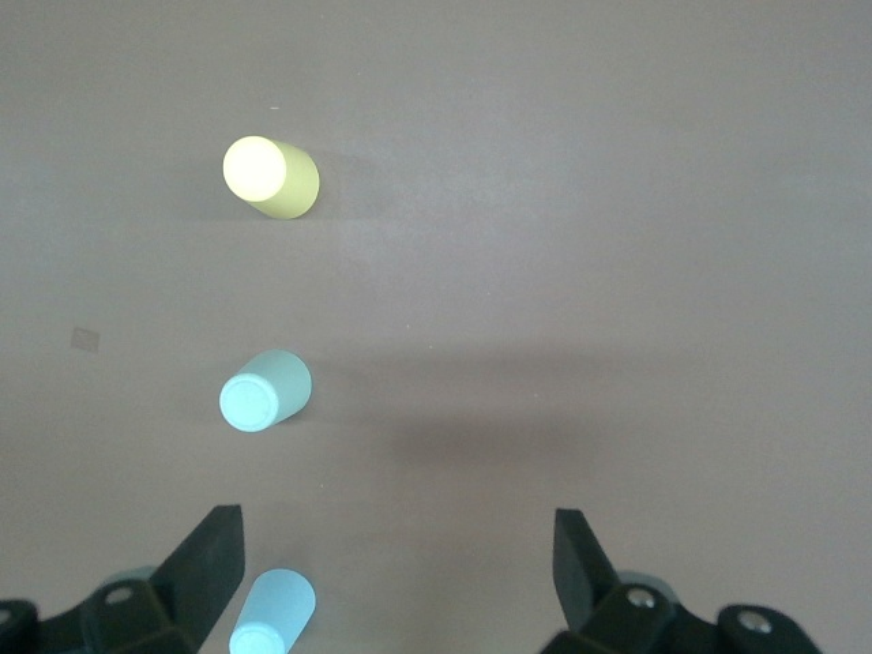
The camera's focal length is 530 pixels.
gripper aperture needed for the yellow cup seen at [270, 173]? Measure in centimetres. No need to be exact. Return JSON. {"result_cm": 6}
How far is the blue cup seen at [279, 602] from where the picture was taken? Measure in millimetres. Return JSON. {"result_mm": 556}
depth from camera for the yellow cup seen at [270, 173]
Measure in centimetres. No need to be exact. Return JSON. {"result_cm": 46}
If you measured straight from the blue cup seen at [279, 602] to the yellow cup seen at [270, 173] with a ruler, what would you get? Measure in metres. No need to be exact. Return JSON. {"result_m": 0.44}
